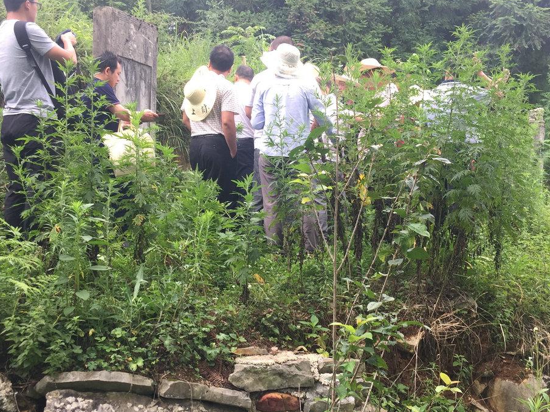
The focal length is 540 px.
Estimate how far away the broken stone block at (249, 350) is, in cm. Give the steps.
Edge pixels: (233, 352), (268, 350)
True size ≈ 21.9 cm
Size in the image = sqrt((268 - 233)^2 + (352 - 350)^2) = 35 px
Depth = focal length * true size / size in the image = 540 * 21.9 / 35 = 337.9 cm
